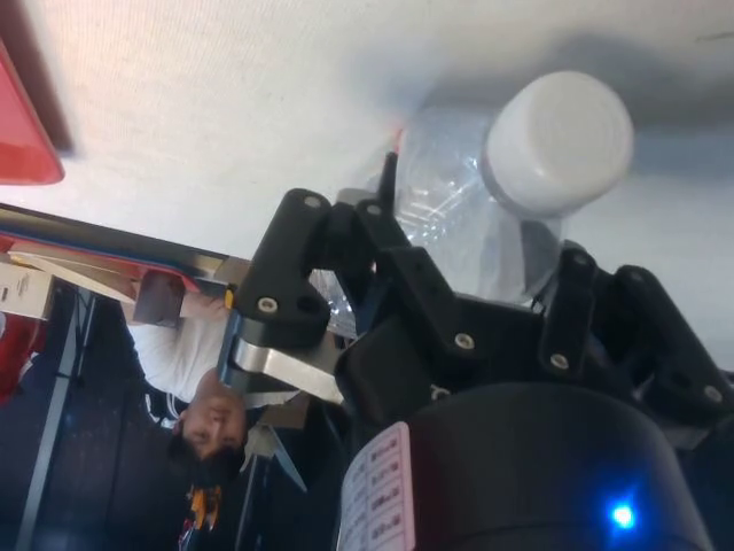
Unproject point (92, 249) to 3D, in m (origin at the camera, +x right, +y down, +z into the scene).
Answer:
(-0.456, -0.063, 1.156)

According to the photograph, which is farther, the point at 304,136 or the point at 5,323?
the point at 5,323

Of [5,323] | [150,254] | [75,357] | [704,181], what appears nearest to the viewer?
[704,181]

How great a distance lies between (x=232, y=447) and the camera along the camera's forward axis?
1798mm

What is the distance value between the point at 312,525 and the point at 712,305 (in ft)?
12.798

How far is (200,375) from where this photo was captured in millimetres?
1939

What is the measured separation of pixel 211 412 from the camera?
180.9 centimetres

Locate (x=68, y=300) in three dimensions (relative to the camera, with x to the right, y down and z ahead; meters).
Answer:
(-1.672, 0.068, 3.904)

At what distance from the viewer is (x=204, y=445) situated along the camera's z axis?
70.20 inches

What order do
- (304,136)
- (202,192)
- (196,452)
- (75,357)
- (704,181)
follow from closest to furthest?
1. (704,181)
2. (304,136)
3. (202,192)
4. (196,452)
5. (75,357)

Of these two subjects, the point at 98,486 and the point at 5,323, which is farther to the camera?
the point at 98,486

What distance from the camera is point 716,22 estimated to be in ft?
0.531

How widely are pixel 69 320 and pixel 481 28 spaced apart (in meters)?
4.104

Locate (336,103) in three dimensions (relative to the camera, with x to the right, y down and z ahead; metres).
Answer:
(-0.012, -0.066, 0.251)

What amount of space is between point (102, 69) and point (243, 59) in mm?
67

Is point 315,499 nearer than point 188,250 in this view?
No

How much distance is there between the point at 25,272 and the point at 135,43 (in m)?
1.249

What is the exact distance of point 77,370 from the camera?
393.5cm

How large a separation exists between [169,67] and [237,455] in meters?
1.668

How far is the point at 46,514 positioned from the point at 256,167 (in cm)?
424.9

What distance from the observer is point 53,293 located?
4.573ft

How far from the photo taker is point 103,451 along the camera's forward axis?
4.006 meters

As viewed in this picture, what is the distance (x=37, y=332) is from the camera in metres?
2.577
